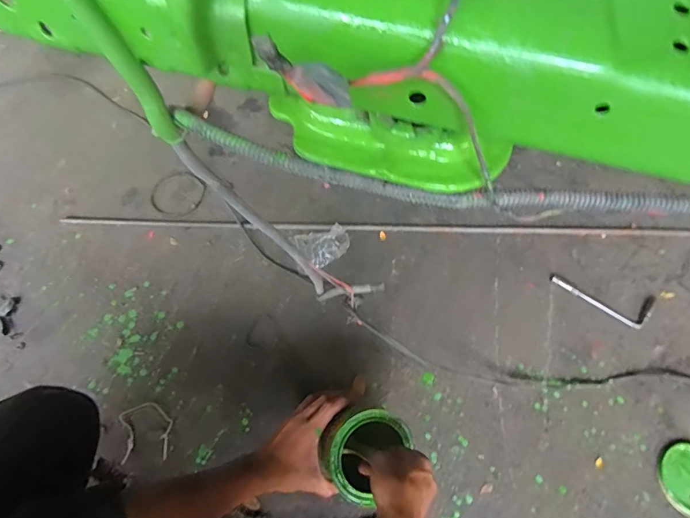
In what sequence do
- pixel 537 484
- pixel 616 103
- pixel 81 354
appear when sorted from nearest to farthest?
1. pixel 616 103
2. pixel 537 484
3. pixel 81 354

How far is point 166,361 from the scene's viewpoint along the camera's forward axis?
69.2 cm

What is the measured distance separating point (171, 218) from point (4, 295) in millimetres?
299

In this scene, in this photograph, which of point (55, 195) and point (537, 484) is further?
point (55, 195)

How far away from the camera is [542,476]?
0.632 meters

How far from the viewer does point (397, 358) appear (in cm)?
70.5

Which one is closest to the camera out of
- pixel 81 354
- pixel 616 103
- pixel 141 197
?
pixel 616 103

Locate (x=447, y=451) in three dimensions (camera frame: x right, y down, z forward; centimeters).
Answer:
(15.2, 28.5, 64.4)

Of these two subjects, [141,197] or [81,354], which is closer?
[81,354]

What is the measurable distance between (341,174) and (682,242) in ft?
2.817

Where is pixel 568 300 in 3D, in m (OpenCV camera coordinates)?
(0.392, 0.071, 0.752)

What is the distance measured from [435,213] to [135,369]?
0.587 metres

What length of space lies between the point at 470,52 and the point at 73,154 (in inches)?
37.15

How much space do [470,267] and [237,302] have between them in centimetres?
41.7

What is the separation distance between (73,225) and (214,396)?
429mm

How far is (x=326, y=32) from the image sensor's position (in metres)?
0.178

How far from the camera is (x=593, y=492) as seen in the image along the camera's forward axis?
62.5cm

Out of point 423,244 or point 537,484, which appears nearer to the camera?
point 537,484

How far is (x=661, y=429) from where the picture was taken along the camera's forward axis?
2.174 feet

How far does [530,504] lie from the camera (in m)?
0.618

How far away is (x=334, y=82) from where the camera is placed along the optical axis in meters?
0.164

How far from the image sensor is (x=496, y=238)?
0.801 metres

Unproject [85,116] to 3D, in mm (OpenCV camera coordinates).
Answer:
(-551, -303, 906)
